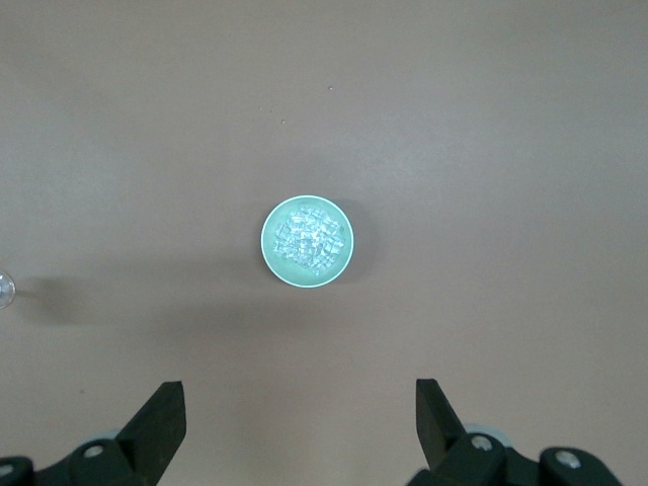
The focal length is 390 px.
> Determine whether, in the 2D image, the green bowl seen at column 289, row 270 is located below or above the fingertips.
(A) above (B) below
A
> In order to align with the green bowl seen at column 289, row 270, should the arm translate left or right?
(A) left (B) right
A
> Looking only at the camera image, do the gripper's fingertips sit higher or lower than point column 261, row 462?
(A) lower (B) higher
B
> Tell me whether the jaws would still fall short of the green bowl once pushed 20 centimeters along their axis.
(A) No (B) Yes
B
